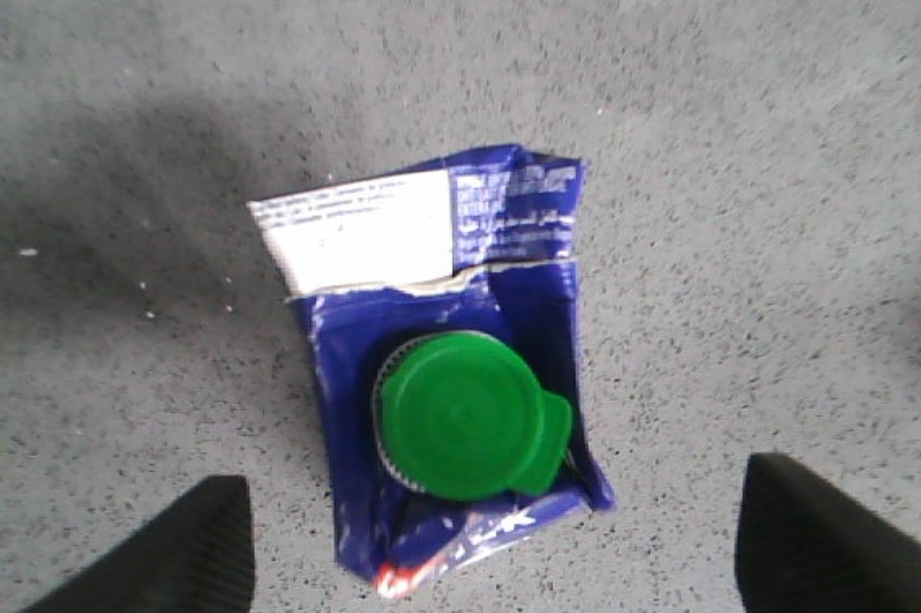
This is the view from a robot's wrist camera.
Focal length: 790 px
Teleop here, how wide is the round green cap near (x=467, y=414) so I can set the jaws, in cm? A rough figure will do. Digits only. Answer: 4
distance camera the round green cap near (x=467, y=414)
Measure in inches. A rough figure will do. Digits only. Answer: 6
